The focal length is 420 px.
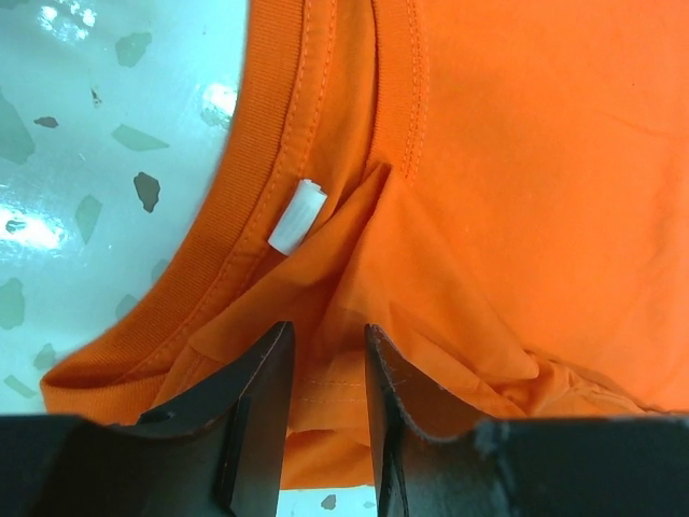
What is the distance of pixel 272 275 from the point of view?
143mm

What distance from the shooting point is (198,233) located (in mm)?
142

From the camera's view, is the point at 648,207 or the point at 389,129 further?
the point at 648,207

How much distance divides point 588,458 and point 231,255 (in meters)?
0.131

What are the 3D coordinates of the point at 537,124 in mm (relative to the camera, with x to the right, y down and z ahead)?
(82, -61, 184)

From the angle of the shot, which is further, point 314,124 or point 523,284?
point 523,284

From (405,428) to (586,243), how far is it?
0.203 metres

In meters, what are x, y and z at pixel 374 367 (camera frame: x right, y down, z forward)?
(0.005, 0.025, 0.101)

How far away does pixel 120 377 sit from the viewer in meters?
0.143

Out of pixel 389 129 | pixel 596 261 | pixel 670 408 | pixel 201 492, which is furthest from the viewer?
pixel 670 408

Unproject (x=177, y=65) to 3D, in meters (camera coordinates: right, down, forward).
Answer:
(-0.052, -0.059, 0.124)

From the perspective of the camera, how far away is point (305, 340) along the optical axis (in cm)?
15.5

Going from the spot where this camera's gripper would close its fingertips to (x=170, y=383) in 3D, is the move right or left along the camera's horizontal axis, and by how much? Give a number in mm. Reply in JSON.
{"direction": "left", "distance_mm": 52}

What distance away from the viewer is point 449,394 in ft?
0.284

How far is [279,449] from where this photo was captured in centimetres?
11.2

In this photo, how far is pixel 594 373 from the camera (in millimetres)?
272

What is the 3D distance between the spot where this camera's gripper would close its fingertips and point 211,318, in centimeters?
4.2

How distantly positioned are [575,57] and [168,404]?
0.663 ft

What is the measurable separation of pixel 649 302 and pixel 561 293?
0.285 feet

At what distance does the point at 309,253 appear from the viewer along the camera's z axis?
0.477 feet

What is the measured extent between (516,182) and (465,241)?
0.118 ft

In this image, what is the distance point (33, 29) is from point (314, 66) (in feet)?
0.249

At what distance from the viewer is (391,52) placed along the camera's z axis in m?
0.143

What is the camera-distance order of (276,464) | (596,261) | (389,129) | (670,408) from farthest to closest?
(670,408), (596,261), (389,129), (276,464)

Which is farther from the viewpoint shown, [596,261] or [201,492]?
[596,261]

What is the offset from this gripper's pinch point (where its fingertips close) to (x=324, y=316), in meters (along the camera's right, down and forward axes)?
(-0.002, -0.005, 0.006)

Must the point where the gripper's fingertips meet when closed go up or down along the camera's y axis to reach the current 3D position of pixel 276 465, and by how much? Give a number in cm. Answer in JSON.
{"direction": "down", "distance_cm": 2.9}
